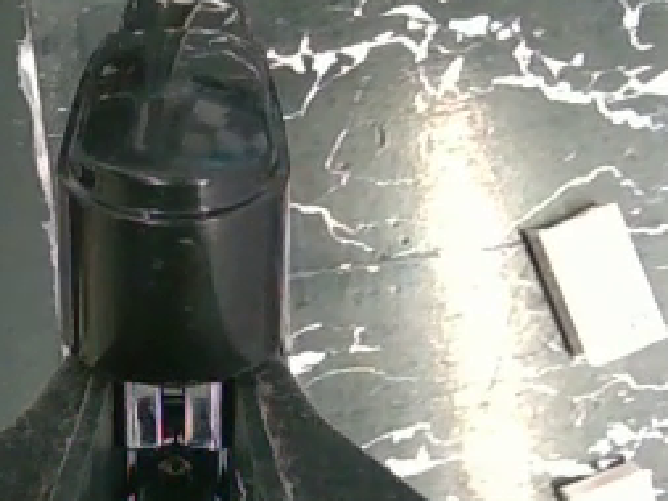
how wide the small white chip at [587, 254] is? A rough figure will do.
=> 34 mm.
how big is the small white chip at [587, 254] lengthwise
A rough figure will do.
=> 54 mm.
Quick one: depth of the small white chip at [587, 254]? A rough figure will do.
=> 378 mm.
